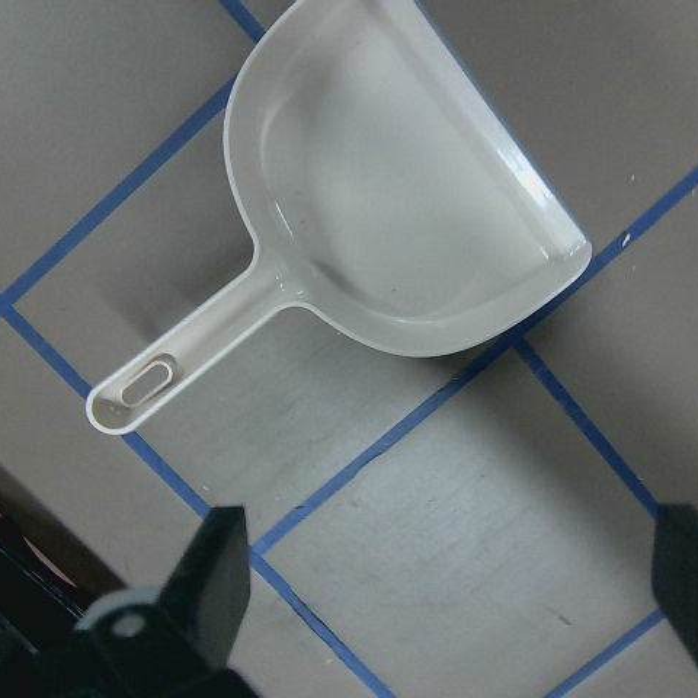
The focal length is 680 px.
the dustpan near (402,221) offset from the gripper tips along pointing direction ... 29.8 cm.
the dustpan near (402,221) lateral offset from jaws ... Left 1.9 cm.
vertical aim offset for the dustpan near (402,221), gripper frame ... Up 6.0 cm.
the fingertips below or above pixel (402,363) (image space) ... Below.
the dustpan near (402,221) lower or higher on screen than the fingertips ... Higher.
